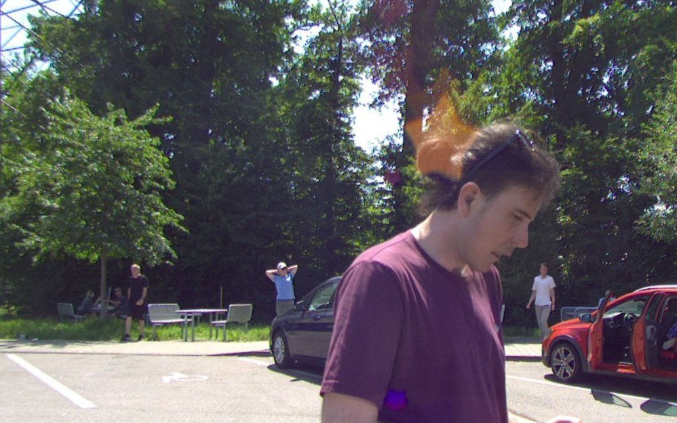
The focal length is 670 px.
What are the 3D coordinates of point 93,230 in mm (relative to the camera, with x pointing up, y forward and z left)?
(-569, 19001, 6617)

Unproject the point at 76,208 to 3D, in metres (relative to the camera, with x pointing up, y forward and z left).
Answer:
(0.02, 17.52, 6.49)

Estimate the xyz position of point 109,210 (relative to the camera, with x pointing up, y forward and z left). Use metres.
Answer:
(-0.03, 18.56, 6.03)

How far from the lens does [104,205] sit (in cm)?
1869

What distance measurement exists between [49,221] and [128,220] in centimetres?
191

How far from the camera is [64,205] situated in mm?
18389

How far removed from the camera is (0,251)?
103ft

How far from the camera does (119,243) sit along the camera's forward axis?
714 inches

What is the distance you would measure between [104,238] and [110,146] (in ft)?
7.74

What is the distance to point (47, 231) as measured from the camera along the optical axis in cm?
1893

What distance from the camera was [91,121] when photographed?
731 inches

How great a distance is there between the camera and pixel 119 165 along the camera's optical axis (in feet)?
62.9

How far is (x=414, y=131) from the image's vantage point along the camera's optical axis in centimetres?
149

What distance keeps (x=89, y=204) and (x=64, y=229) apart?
896mm

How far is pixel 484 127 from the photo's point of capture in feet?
4.52
